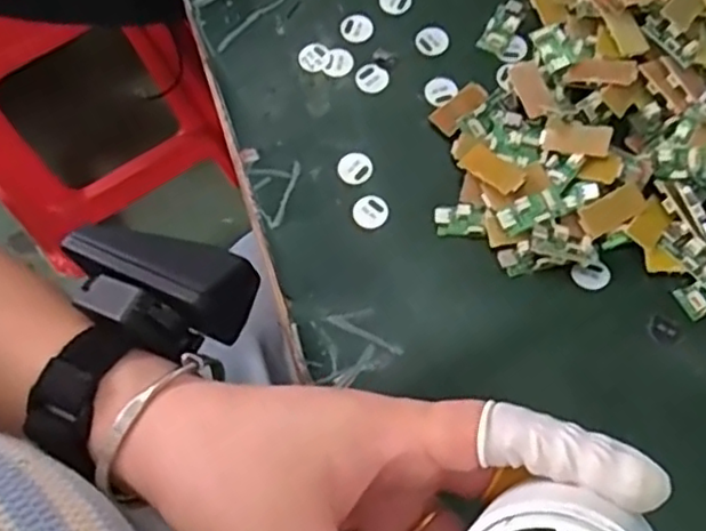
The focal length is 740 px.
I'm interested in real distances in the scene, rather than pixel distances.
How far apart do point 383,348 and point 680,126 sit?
0.586 feet

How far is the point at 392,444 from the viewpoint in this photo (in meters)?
0.216

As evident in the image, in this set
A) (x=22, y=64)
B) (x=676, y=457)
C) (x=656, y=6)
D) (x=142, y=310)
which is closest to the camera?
(x=142, y=310)

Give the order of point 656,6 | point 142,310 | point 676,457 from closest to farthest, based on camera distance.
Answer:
point 142,310 → point 676,457 → point 656,6

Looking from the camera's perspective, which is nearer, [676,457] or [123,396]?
[123,396]

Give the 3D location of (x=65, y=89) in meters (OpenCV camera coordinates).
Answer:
(-0.355, -0.218, 0.928)

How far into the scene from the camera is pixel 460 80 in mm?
385

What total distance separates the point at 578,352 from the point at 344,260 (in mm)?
115

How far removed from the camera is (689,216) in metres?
0.334

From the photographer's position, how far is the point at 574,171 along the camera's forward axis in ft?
1.158

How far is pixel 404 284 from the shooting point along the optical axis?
0.343 meters

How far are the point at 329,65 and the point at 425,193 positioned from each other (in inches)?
3.56

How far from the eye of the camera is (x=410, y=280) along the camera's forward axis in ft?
1.127

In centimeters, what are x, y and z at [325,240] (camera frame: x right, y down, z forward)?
(-1.3, -1.2, 35.6)

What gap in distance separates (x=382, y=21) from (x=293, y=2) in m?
0.050

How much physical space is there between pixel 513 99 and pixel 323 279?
0.133m

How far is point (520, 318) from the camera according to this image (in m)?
0.336

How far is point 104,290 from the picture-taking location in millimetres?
263

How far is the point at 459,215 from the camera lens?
1.154 feet

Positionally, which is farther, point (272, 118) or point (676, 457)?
point (272, 118)

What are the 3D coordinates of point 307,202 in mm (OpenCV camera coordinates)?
(-22, -31, 364)

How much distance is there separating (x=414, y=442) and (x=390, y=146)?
193mm

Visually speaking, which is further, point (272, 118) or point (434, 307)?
point (272, 118)
